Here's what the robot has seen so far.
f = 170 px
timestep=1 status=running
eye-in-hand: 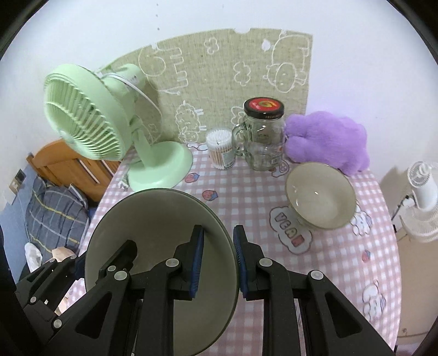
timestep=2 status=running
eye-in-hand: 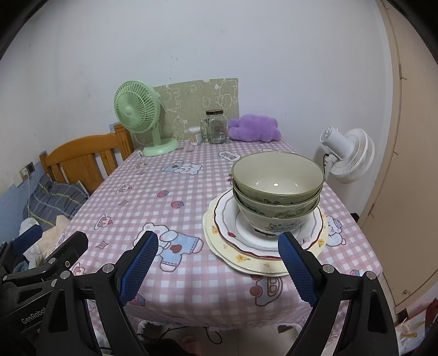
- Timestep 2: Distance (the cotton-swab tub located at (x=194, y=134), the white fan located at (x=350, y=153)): 28 in
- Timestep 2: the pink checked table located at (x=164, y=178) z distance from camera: 19 in
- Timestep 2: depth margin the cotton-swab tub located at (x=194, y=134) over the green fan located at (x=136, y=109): 7 in
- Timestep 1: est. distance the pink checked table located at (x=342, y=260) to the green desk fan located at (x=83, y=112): 18 in
